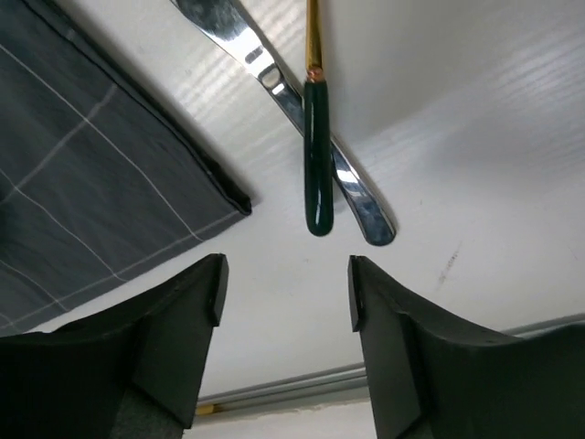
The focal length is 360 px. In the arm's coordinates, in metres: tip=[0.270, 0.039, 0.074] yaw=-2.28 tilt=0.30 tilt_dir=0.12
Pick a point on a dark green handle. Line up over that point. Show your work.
Dark green handle: pixel (317, 136)
Spot straight below the gripper: (309, 200)
Error right in the picture: about 0.003 m
Error up in the picture: about 0.034 m
Picture right, in the arm's axes = (cos(yaw), sin(yaw)) = (cos(-2.28), sin(-2.28)) = (-0.651, -0.759)
Picture up, in the arm's axes = (-sin(yaw), cos(yaw)) = (0.759, -0.651)
Move = error right * picture right + error up * picture up = 0.003 * (-0.651, -0.759) + 0.034 * (0.759, -0.651) = (0.024, -0.024) m
Goal = tip + move = (0.270, 0.039) + (0.024, -0.024) = (0.294, 0.015) m
Distance to move = sqrt(0.024^2 + (-0.024)^2) = 0.034 m
Lined up already (within 0.02 m)? 0.034 >= 0.02, so no
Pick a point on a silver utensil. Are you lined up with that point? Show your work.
Silver utensil: pixel (218, 18)
Spot straight below the gripper: (309, 200)
Error right in the picture: about -0.044 m
Error up in the picture: about 0.079 m
Picture right, in the arm's axes = (cos(yaw), sin(yaw)) = (cos(-2.28), sin(-2.28)) = (-0.651, -0.759)
Picture up, in the arm's axes = (-sin(yaw), cos(yaw)) = (0.759, -0.651)
Move = error right * picture right + error up * picture up = -0.044 * (-0.651, -0.759) + 0.079 * (0.759, -0.651) = (0.089, -0.018) m
Goal = tip + move = (0.270, 0.039) + (0.089, -0.018) = (0.359, 0.021) m
Distance to move = sqrt(0.089^2 + (-0.018)^2) = 0.091 m
Lined up (within 0.02 m)? 0.091 >= 0.02, so no
